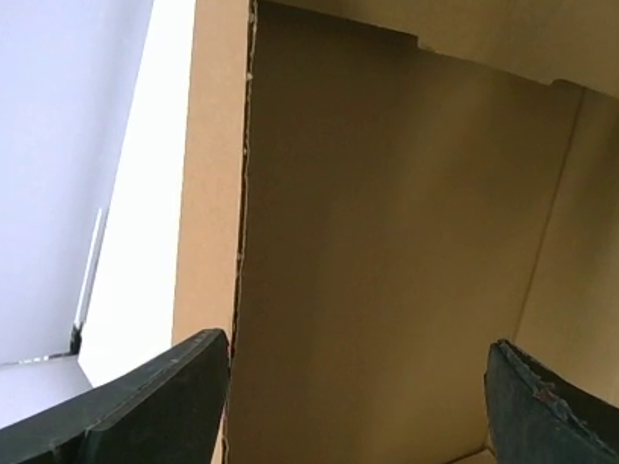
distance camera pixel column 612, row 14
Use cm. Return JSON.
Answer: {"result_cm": 20}
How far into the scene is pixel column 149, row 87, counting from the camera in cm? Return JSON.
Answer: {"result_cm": 58}
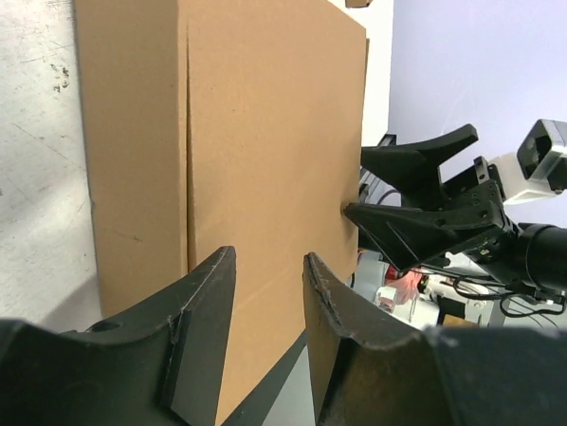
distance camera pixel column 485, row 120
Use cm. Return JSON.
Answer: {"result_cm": 72}
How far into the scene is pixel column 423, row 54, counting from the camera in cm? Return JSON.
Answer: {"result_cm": 71}
